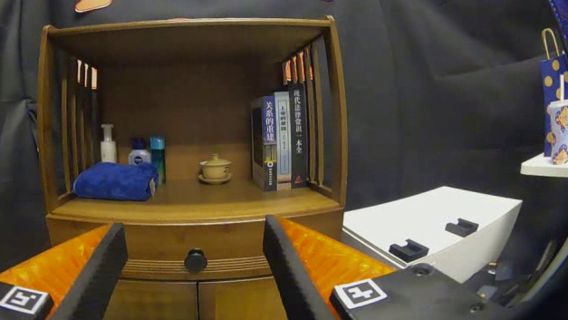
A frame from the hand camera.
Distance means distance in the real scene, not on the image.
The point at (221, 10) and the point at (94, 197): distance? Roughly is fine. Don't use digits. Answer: One hundred thirty-eight centimetres.
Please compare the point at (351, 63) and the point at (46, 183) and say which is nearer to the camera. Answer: The point at (46, 183).
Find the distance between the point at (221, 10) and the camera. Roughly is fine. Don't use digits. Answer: One hundred forty-four centimetres.
